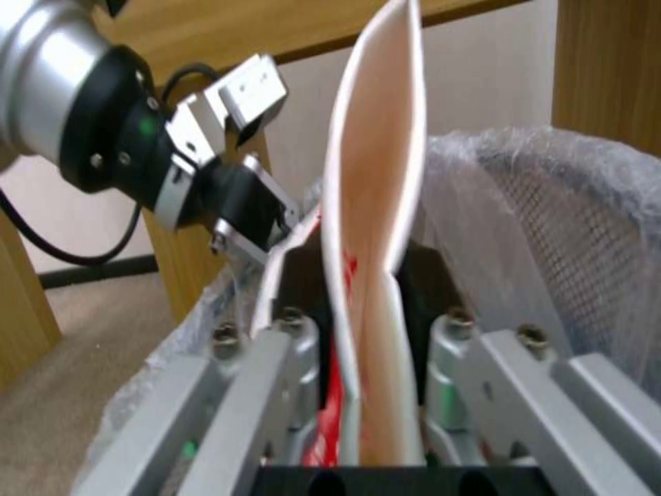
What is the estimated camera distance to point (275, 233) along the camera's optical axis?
0.598 ft

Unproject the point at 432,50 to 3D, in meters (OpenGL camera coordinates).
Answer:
(0.264, 0.385, -0.867)

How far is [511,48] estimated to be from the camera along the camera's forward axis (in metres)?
0.843

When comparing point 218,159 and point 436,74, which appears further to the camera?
point 436,74

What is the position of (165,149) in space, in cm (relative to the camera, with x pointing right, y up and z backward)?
(-8.1, 3.6, -16.4)

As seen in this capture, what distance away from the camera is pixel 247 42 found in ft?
0.879

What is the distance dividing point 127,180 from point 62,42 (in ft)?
0.172

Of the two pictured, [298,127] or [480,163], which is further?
[298,127]

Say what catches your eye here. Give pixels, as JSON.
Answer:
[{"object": "lined bin", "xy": [544, 227]}, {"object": "bowl", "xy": [372, 241]}]

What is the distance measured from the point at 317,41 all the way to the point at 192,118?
0.129m

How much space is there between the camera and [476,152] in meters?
0.171

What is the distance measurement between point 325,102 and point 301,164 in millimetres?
152

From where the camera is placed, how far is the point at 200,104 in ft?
0.579

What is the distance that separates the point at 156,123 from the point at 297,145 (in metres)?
0.846

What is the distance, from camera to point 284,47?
0.265 metres

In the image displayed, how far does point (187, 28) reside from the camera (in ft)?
0.889

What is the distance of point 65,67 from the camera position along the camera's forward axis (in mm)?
152
